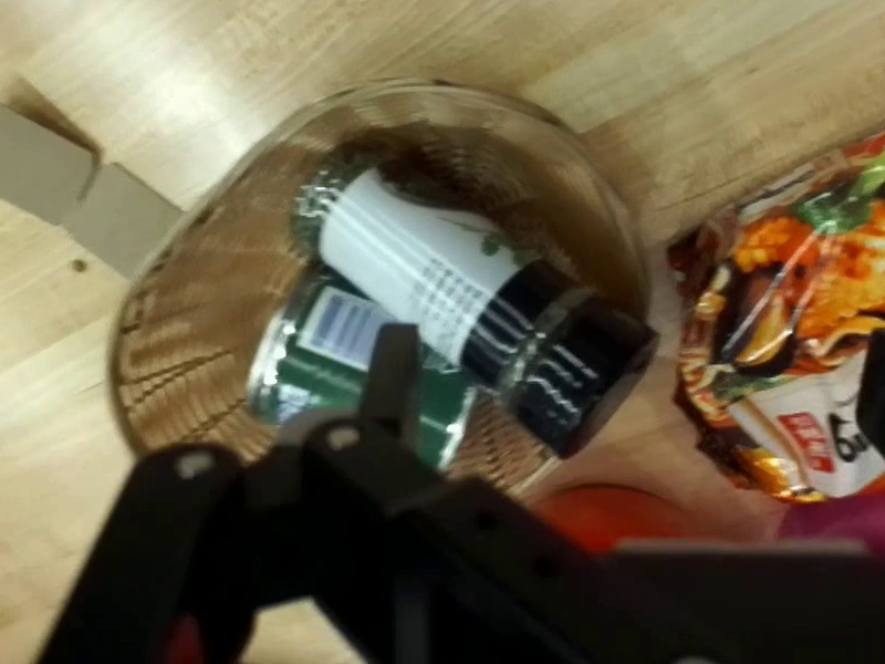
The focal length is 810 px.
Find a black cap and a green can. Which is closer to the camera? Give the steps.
Black cap: at (583, 374), depth ≈ 23.6 cm
Green can: at (318, 341), depth ≈ 27.5 cm
Comparison: 23.6 < 27.5
Closer to the camera: black cap
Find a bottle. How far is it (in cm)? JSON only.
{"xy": [539, 339], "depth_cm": 23.9}
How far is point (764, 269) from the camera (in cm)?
27.5
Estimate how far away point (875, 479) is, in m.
0.297
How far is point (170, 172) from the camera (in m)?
0.329
